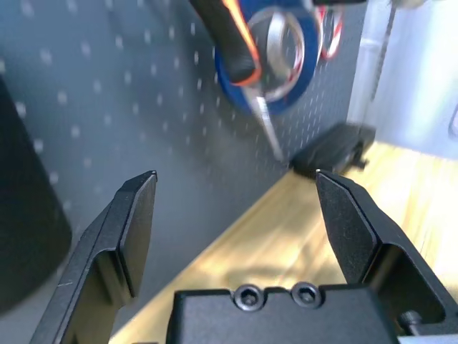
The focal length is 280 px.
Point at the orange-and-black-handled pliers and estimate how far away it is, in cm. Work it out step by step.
Position in the image: (222, 16)
Endpoints: (215, 44), (248, 28)
Apparent span = √((248 − 215)² + (44 − 28)²) = 37 px
Real span ≈ 2.4 cm
Depth = focal length × real span / apparent span = 280 × 2.4 / 37 = 18.2 cm
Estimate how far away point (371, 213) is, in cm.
9.1
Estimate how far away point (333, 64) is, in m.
0.547
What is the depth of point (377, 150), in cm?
62.7
